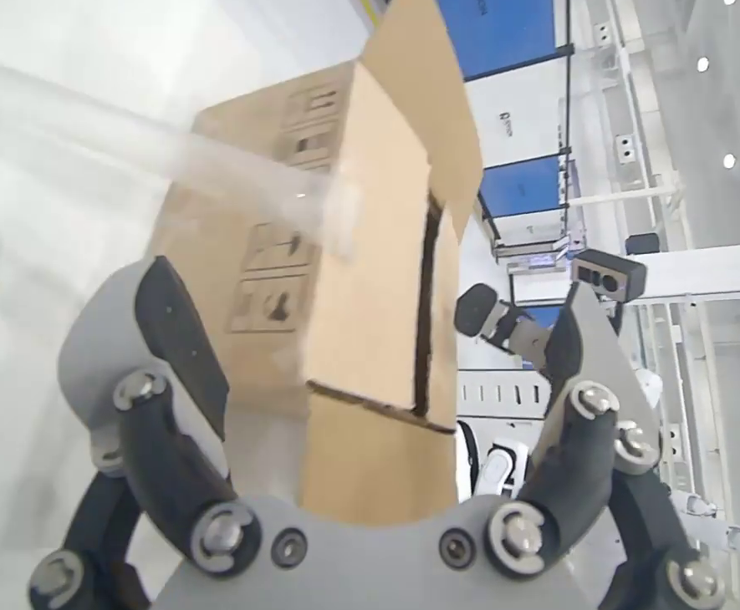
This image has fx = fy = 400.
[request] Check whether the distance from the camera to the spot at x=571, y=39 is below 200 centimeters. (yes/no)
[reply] no
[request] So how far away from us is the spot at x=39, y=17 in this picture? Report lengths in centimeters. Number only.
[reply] 22.7
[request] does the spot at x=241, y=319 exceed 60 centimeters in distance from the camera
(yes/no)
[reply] no
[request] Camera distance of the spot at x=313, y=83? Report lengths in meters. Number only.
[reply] 0.278
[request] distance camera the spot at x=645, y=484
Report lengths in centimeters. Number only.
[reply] 7.9
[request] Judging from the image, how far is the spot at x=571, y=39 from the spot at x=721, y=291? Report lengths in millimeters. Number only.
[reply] 3851
